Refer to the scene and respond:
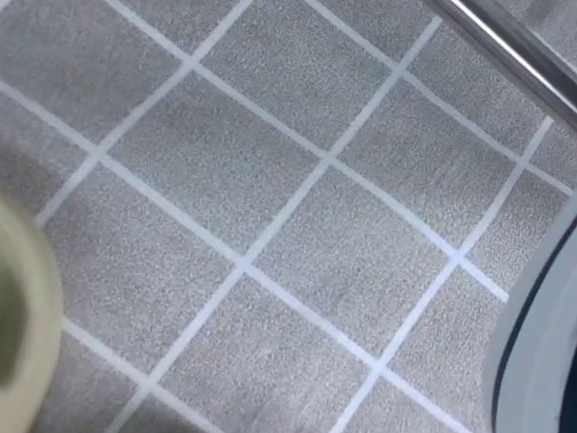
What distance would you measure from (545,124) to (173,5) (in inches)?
4.74

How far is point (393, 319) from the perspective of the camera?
25.1cm

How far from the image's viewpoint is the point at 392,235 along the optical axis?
257mm

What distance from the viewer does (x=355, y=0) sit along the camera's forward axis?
0.903 feet

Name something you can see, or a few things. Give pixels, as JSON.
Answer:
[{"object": "rack bar", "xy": [457, 2]}]

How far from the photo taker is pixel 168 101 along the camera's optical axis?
0.256m

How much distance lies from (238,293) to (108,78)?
0.232 ft

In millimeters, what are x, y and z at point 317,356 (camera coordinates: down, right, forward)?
(39, 8, 244)

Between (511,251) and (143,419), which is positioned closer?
(143,419)

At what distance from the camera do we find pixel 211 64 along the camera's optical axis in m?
0.262

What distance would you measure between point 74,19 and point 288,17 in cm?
6.2

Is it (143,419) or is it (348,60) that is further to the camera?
(348,60)

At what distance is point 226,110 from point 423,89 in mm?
62

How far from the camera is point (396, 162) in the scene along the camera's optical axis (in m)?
0.263

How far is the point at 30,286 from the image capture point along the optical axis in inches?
8.38

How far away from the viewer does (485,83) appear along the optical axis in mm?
275

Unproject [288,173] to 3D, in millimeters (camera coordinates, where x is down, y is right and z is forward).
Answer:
(-12, 0, 257)
